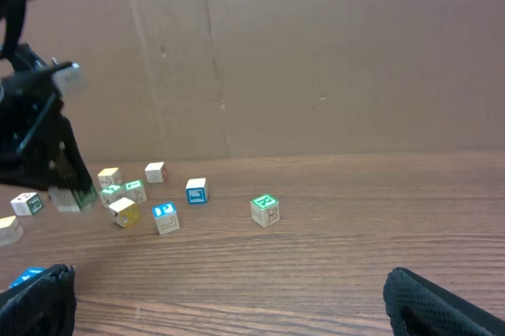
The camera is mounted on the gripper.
Does a leftward translation of the gripper move it away from the blue-faced cube at column 163, row 212? -> no
Which lateral direction increases the gripper's distance from the green-faced cube at column 265, row 204? -> left
